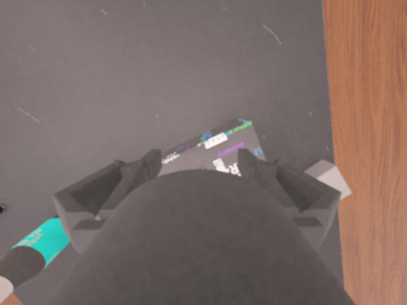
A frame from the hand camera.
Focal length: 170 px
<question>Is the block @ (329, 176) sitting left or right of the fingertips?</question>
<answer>Looks like right.</answer>
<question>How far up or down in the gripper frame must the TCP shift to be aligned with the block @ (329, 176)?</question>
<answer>Moving 4.7 centimetres down aligns it.</answer>
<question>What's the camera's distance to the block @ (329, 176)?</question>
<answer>Approximately 22.2 centimetres.</answer>
